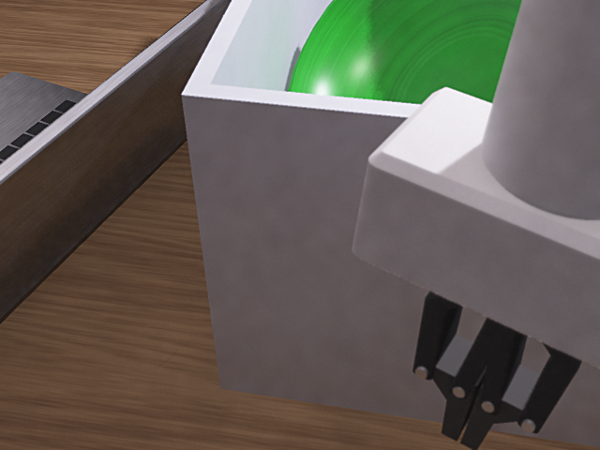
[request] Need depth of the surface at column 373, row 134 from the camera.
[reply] 35.2 centimetres.
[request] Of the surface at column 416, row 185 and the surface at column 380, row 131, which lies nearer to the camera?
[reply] The surface at column 416, row 185.
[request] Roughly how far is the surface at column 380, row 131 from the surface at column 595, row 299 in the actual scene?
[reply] 15.1 centimetres.
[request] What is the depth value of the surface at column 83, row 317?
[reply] 55.1 centimetres.
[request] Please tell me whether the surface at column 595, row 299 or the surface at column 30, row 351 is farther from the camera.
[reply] The surface at column 30, row 351.
